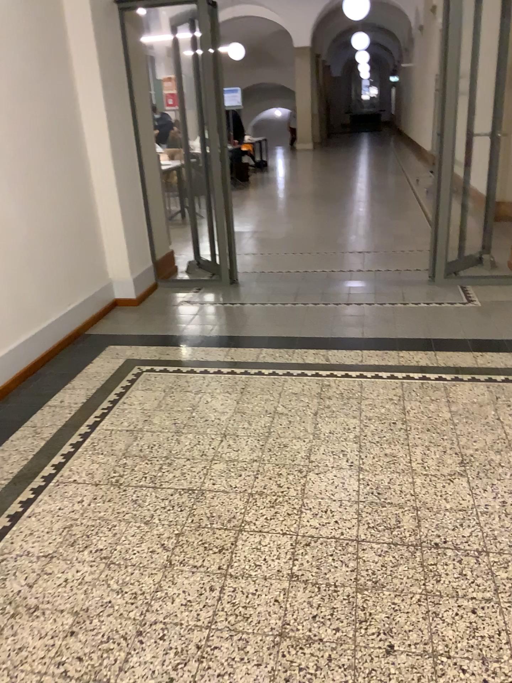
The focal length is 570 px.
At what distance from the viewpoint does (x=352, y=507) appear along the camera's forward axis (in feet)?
6.68

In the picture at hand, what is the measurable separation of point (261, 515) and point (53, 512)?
77 cm

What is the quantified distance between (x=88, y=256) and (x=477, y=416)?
114 inches

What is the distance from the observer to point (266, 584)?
67.9 inches

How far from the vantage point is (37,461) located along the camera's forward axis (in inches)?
95.4

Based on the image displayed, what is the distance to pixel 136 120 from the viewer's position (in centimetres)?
452

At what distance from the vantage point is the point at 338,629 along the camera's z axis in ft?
5.12

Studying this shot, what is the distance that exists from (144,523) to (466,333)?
91.7 inches

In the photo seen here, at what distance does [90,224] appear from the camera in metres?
4.20

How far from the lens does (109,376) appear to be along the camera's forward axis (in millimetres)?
3193

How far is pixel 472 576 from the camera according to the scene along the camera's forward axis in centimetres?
171

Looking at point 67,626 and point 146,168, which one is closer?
point 67,626

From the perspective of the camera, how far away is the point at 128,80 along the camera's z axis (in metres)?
4.38

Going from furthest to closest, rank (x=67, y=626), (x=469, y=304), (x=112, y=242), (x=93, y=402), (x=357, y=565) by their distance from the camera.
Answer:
(x=112, y=242) > (x=469, y=304) > (x=93, y=402) > (x=357, y=565) > (x=67, y=626)

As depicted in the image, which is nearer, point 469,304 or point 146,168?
point 469,304

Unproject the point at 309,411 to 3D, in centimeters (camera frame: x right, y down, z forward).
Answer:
(26, 37, 271)

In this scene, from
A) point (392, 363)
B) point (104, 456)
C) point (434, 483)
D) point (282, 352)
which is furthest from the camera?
point (282, 352)

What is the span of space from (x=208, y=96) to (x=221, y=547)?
3.59 metres

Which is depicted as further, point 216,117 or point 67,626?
point 216,117

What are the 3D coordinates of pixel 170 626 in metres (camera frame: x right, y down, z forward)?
(-0.24, 0.83, 1.60)

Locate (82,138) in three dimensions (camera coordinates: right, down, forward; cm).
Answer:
(-122, -138, 401)

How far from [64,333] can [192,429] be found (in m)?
1.56

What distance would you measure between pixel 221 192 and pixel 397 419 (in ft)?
8.68
